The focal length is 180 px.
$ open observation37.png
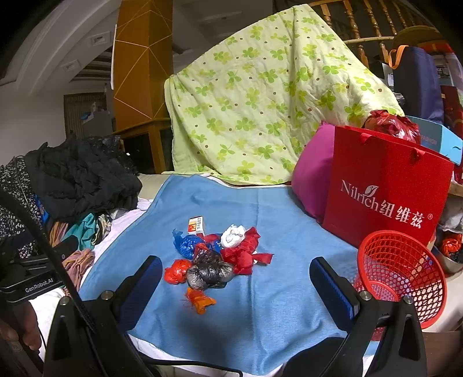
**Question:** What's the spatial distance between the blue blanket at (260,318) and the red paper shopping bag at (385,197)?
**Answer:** ~37.0cm

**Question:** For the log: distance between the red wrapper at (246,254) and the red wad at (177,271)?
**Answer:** ~16.4cm

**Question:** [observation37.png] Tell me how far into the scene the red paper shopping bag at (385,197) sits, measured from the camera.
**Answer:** ~28.9cm

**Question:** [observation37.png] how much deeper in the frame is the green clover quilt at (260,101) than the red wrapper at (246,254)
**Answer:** ~61.2cm

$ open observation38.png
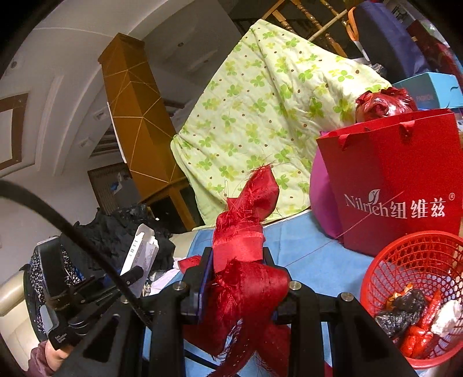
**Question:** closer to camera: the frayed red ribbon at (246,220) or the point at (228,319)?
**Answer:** the point at (228,319)

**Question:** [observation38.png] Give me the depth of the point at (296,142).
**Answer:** ~97.7cm

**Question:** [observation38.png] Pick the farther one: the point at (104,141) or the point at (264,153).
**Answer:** the point at (104,141)

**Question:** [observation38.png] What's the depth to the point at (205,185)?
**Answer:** ~121.0cm

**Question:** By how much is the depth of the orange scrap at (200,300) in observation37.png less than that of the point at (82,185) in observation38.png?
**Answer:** 287.8cm

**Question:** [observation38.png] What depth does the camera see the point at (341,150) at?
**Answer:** ~29.1cm

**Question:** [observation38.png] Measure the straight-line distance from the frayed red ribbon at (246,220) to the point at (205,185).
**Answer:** ~113.1cm

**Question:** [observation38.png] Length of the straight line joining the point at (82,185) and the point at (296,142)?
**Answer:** ~467.5cm

